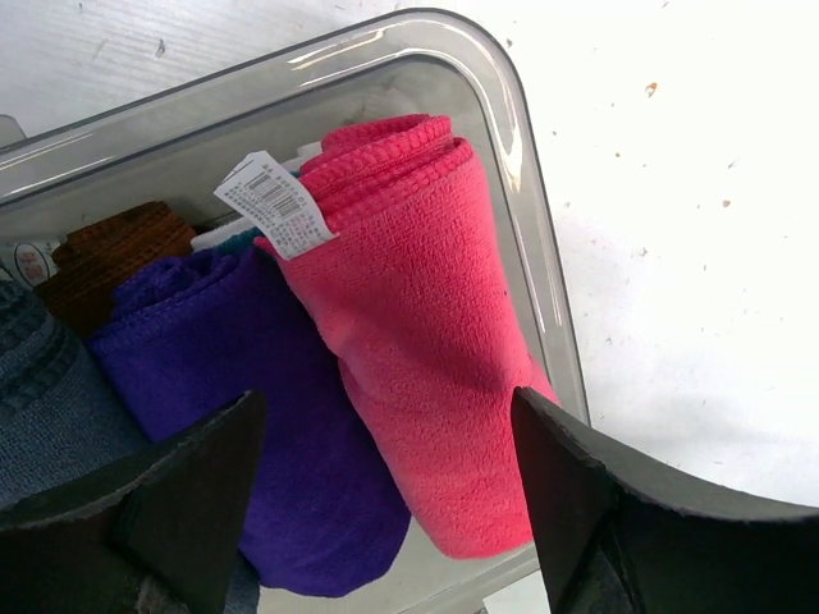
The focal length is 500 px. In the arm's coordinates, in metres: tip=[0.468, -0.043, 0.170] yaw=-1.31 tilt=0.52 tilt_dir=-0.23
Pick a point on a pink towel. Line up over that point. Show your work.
Pink towel: at (405, 294)
Spot straight below the gripper: (374, 356)
Offset right in the picture ≈ 0.010 m
Offset up in the picture ≈ 0.023 m
Picture right, in the arm's axes = (cos(yaw), sin(yaw)) = (cos(-1.31), sin(-1.31)) = (0.258, -0.966)
Picture up, in the arm's axes = (-sin(yaw), cos(yaw)) = (0.966, 0.258)
Move = offset right * picture right + offset up * picture up = 0.010 * (0.258, -0.966) + 0.023 * (0.966, 0.258) = (0.025, -0.004) m
New position = tip + move = (0.468, -0.043) + (0.025, -0.004) = (0.493, -0.047) m
Length of the move = sqrt(0.025^2 + (-0.004)^2) = 0.025 m
Lined up before the move (within 0.02 m)? 0.025 >= 0.02, so no
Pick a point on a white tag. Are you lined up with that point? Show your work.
White tag: at (291, 237)
Spot straight below the gripper: (374, 356)
Offset right in the picture ≈ -0.024 m
Offset up in the picture ≈ 0.042 m
Picture right, in the arm's axes = (cos(yaw), sin(yaw)) = (cos(-1.31), sin(-1.31)) = (0.258, -0.966)
Picture up, in the arm's axes = (-sin(yaw), cos(yaw)) = (0.966, 0.258)
Move = offset right * picture right + offset up * picture up = -0.024 * (0.258, -0.966) + 0.042 * (0.966, 0.258) = (0.034, 0.034) m
New position = tip + move = (0.468, -0.043) + (0.034, 0.034) = (0.502, -0.009) m
Length of the move = sqrt(0.034^2 + 0.034^2) = 0.048 m
Lined up (within 0.02 m)? 0.048 >= 0.02, so no
